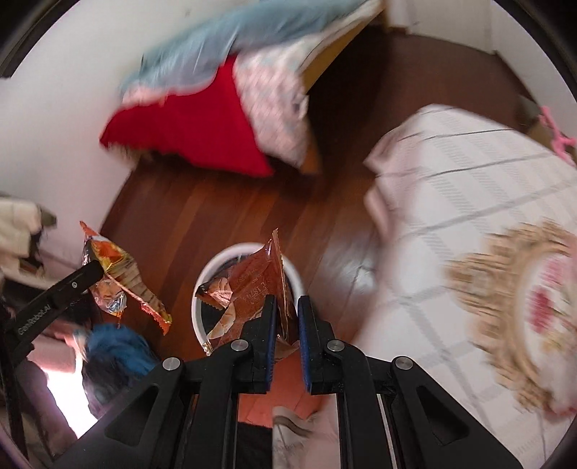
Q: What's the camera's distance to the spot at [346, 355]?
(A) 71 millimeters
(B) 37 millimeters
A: (A)
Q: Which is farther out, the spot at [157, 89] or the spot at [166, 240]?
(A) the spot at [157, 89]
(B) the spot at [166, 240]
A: (B)
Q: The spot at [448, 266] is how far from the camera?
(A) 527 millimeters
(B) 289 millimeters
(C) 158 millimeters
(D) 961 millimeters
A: (C)
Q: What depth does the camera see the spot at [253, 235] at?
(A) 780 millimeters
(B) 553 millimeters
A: (A)
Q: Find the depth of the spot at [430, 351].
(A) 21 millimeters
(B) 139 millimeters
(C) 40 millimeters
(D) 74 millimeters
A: (B)
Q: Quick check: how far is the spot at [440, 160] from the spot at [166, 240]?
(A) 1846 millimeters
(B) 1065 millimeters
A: (B)
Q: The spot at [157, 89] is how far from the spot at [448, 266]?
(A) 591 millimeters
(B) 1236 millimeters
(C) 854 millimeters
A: (C)
